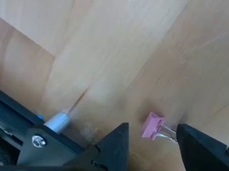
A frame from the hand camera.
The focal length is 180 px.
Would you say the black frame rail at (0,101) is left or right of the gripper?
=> left
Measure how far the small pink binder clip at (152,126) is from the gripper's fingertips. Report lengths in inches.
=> 0.3 inches
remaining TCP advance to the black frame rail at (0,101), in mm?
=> 21 millimetres
